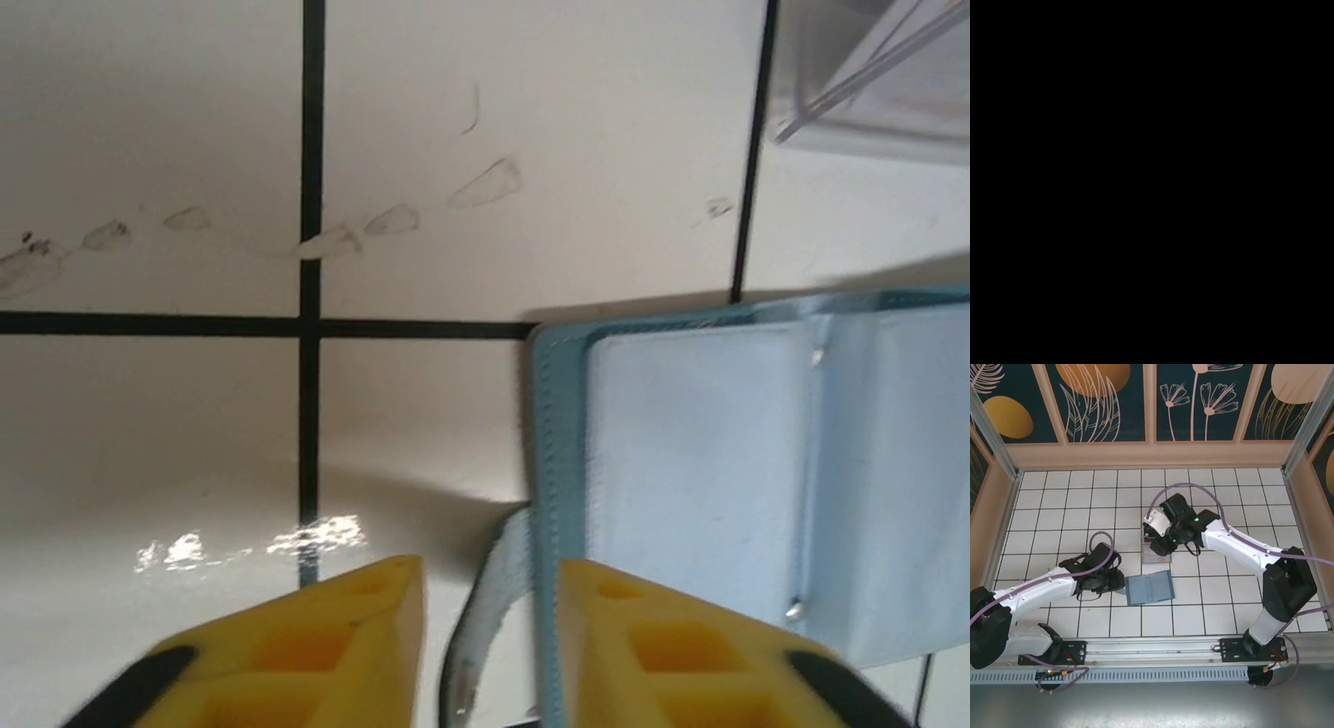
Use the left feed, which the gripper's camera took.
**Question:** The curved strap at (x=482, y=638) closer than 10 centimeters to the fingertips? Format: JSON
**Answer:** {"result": true}

